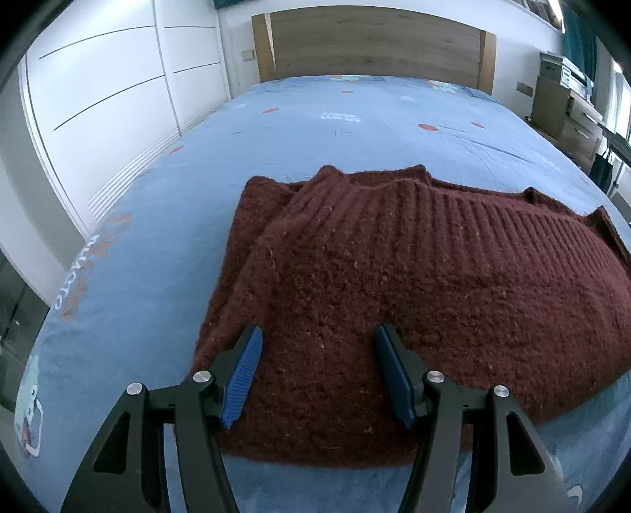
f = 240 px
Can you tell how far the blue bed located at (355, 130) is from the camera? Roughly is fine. Roughly 15 inches.
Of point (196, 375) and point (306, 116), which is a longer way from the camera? Point (306, 116).
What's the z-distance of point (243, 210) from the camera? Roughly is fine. Roughly 8 inches.
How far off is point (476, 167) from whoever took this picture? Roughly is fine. Roughly 12 inches.
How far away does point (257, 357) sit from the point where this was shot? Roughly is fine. Roughly 4 inches.
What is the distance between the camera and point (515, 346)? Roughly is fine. Roughly 4 inches.
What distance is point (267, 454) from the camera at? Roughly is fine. Roughly 3 inches.
